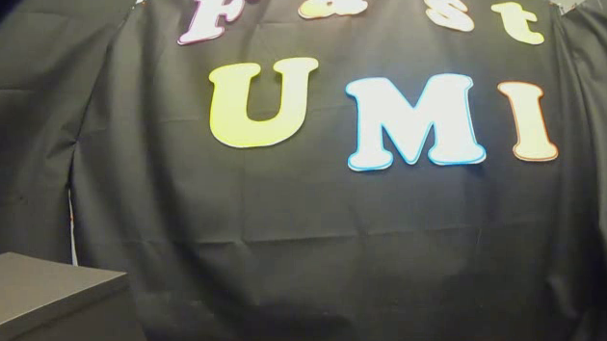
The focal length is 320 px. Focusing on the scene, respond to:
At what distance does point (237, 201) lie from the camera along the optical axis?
2.649 feet

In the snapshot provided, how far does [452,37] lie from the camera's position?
84.1 cm

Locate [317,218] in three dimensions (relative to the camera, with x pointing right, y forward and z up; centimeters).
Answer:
(3.3, 76.1, -13.2)

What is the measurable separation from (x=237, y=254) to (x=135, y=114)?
598 millimetres

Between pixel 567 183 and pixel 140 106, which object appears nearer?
pixel 567 183

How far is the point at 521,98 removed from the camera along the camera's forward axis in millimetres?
750

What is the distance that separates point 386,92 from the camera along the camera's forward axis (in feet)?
2.67

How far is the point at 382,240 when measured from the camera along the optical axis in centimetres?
71.4

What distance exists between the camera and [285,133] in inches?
33.23

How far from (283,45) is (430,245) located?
80.3 centimetres

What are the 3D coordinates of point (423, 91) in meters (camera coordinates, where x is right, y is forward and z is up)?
(0.305, 0.792, 0.260)

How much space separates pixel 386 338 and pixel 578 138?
2.867 feet

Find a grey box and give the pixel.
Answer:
[26, 308]

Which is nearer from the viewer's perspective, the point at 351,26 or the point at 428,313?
the point at 428,313

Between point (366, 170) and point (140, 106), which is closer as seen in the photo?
point (366, 170)

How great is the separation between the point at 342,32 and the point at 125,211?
0.88 metres

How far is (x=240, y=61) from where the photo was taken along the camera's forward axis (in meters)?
0.93

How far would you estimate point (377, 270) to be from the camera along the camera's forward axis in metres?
0.70
